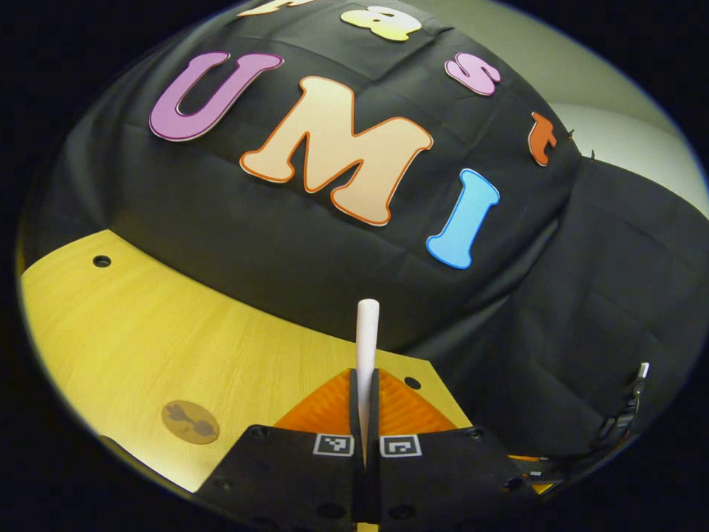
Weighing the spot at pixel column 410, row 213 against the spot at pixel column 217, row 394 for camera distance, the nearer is the spot at pixel column 217, row 394.
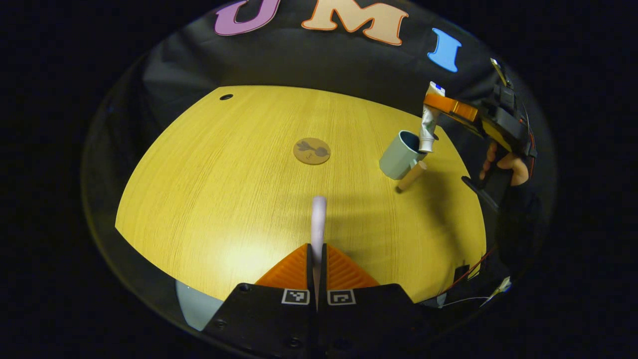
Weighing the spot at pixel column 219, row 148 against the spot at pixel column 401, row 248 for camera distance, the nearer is the spot at pixel column 401, row 248.
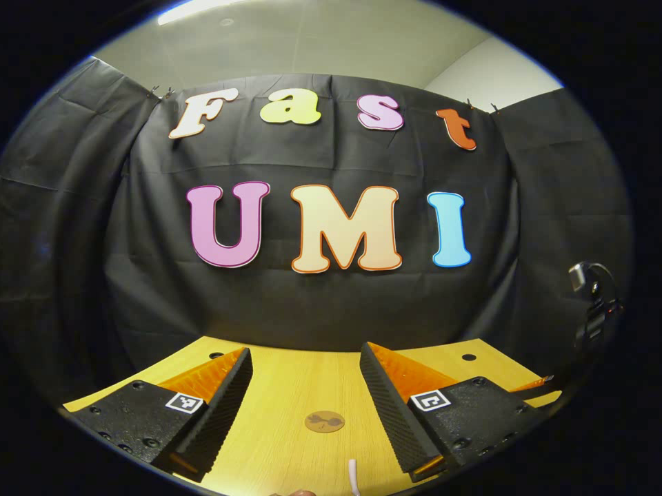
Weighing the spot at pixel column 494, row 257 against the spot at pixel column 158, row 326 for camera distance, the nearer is the spot at pixel column 158, row 326.
